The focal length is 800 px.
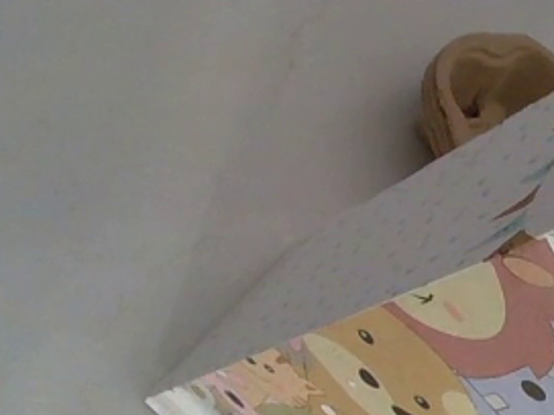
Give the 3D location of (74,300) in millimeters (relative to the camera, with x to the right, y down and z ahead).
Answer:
(-86, 40, 362)

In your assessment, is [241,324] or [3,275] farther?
[3,275]

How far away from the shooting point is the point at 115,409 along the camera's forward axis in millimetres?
354

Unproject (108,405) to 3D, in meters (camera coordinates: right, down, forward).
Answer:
(-0.071, 0.085, 0.353)

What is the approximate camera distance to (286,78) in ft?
1.448

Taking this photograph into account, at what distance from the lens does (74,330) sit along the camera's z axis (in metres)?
0.358

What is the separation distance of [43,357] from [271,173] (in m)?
0.142

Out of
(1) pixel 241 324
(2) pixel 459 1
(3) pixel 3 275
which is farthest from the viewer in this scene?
(2) pixel 459 1

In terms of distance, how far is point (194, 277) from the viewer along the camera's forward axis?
1.266 ft

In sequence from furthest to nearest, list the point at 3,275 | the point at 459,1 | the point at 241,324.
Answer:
1. the point at 459,1
2. the point at 3,275
3. the point at 241,324

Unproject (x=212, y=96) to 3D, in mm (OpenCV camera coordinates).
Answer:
(-31, -55, 420)

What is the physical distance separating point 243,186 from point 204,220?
29 millimetres

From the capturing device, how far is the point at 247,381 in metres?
0.270

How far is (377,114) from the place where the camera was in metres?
0.458

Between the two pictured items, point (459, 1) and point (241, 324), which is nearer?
point (241, 324)

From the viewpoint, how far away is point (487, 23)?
1.695 ft

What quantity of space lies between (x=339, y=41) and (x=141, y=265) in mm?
176

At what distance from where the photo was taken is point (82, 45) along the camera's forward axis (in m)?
0.401

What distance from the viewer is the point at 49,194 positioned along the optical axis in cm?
37.3

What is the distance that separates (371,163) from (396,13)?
104mm

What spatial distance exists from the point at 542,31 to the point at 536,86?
0.332 ft

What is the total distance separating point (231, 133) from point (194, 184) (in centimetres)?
3.5
